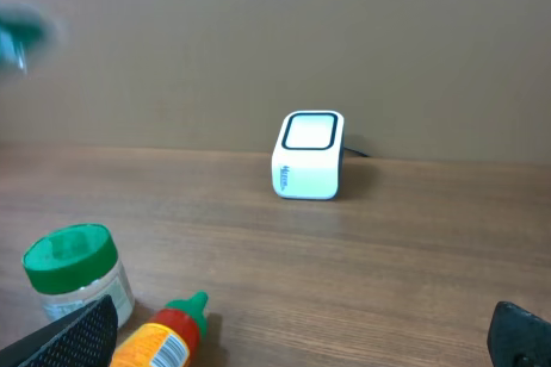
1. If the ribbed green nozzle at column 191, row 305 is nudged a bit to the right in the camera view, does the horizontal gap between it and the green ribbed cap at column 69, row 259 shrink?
No.
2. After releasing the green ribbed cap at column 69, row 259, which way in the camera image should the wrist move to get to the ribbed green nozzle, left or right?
Right.
